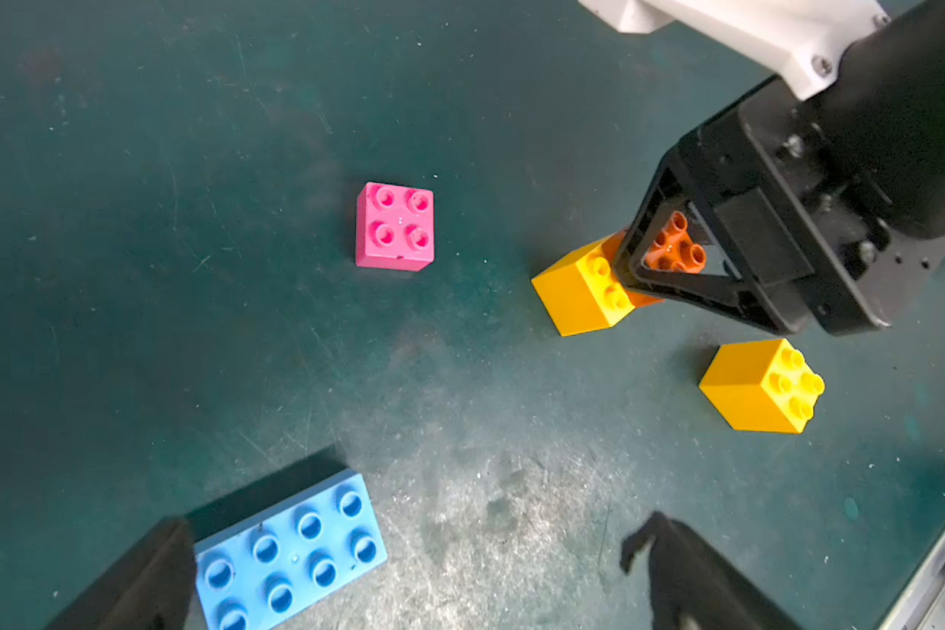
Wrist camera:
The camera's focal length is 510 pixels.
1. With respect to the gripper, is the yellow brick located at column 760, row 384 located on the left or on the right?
For the yellow brick located at column 760, row 384, it's right.
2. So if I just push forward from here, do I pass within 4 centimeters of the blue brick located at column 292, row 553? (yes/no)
no
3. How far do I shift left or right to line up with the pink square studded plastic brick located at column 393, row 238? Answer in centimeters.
1.1 centimeters left, roughly.
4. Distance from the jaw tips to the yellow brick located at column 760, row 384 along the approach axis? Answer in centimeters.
Approximately 13.5 centimeters.
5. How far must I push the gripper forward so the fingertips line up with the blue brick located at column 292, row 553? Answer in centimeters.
5.5 centimeters from the fingertips.
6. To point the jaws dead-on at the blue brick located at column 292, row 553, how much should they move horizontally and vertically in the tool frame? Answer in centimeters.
It's 4.5 centimeters left and 7.8 centimeters down.
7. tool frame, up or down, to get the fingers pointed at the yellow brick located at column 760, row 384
Move the gripper down.
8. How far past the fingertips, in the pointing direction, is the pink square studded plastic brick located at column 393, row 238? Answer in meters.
0.136 meters along the approach axis.
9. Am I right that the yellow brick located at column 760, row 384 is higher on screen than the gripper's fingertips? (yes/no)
Yes.
